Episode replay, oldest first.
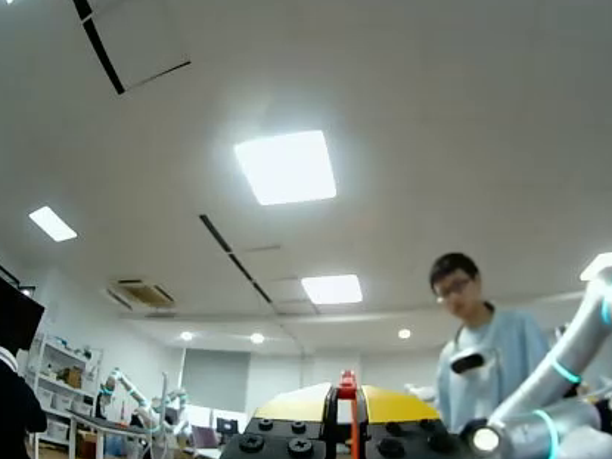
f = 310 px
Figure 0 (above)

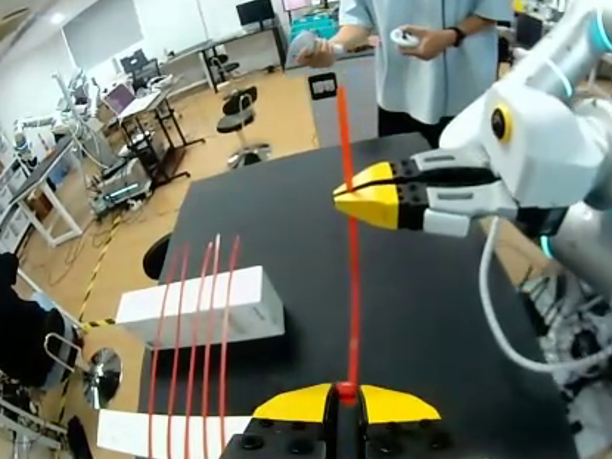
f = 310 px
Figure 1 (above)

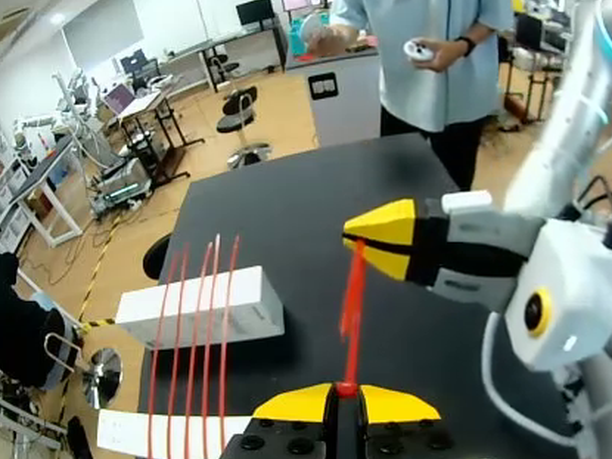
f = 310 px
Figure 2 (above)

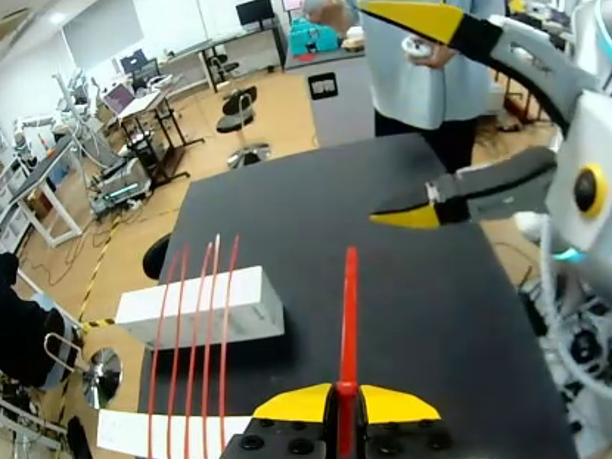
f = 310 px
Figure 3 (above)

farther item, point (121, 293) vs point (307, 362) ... Point (121, 293)
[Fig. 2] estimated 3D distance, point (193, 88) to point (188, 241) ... 4.9 m
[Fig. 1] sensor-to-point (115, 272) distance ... 2.0 m
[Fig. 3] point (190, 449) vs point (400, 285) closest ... Point (190, 449)
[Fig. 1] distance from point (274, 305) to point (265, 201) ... 0.3 m
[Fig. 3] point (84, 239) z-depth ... 2.5 m
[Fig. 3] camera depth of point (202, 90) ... 4.6 m
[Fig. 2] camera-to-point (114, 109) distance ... 2.0 m
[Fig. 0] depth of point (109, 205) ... 2.5 m
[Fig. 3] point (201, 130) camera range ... 3.3 m
